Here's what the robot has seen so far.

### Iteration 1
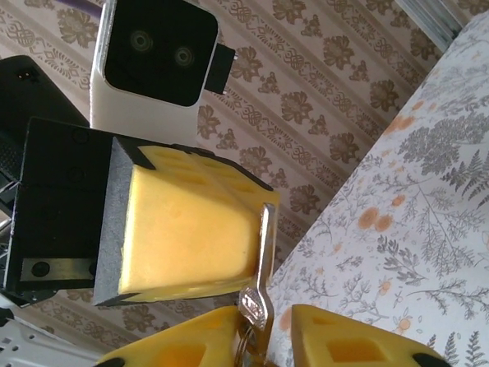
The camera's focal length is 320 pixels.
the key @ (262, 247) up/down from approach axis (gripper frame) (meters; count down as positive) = -0.03

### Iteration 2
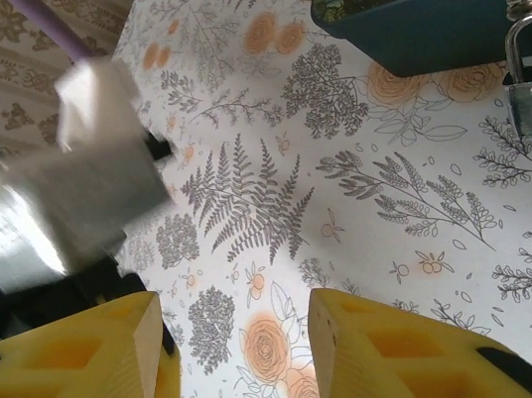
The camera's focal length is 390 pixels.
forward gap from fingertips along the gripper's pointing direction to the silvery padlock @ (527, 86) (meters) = 0.08
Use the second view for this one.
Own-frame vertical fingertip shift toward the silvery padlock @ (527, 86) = up

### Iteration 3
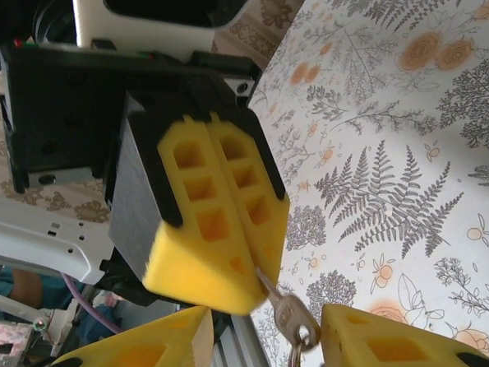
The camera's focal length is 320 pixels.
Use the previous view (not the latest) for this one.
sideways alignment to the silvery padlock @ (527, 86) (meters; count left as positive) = -0.12
